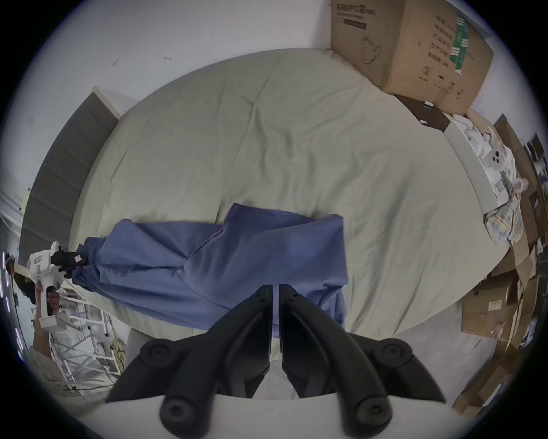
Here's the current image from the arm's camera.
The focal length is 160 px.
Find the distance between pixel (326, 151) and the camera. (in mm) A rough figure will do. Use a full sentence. The depth at pixel (326, 151) is 269 mm.
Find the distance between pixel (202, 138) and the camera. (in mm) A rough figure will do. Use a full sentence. The depth at pixel (202, 138) is 326 mm.
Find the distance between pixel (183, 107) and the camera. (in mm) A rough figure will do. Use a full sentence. The depth at pixel (183, 107) is 411 mm.
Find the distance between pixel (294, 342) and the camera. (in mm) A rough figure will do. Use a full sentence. The depth at pixel (294, 342) is 72 mm.
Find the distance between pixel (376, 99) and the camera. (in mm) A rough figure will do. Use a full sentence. The depth at pixel (376, 99) is 319 mm.
